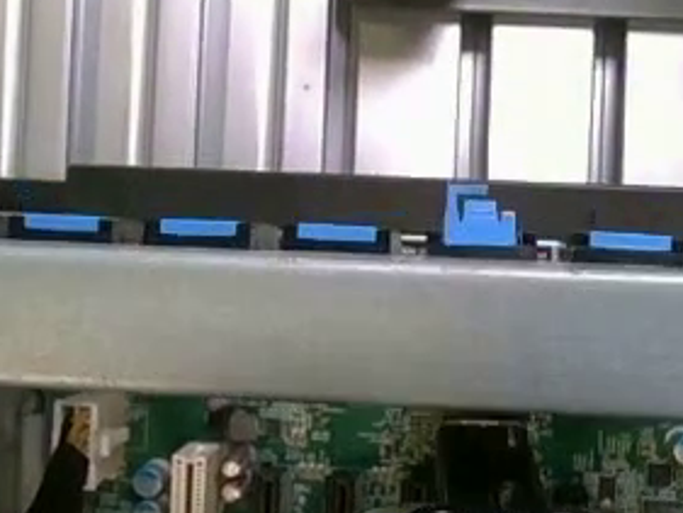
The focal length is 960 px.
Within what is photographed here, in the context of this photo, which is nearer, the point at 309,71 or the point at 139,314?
the point at 139,314

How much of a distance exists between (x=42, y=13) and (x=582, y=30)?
164 millimetres

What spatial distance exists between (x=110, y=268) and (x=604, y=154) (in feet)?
0.630

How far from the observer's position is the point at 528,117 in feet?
0.910

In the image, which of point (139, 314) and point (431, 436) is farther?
point (431, 436)

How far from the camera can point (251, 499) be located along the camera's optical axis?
0.270 m

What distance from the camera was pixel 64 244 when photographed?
12.8 centimetres

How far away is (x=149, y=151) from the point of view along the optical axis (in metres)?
0.293

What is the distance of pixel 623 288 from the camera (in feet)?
0.357

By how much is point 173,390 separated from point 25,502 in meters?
0.168

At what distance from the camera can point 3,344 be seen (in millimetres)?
118

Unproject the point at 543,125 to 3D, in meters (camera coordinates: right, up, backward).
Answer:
(0.060, 0.039, -0.277)

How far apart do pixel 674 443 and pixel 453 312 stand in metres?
0.170

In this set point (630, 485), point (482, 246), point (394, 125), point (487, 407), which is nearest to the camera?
point (487, 407)

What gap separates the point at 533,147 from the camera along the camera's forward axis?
0.277 meters

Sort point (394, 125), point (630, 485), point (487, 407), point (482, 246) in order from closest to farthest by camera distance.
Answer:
point (487, 407) → point (482, 246) → point (630, 485) → point (394, 125)

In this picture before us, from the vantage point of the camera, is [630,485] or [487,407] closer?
[487,407]

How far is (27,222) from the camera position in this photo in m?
0.142

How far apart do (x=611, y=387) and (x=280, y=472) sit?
17.2cm

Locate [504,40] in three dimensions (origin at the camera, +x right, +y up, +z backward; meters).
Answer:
(0.048, 0.064, -0.278)

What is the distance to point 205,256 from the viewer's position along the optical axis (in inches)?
4.54

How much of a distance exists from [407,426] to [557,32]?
122 mm

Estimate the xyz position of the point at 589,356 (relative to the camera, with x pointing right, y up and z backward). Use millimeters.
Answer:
(29, -11, -109)
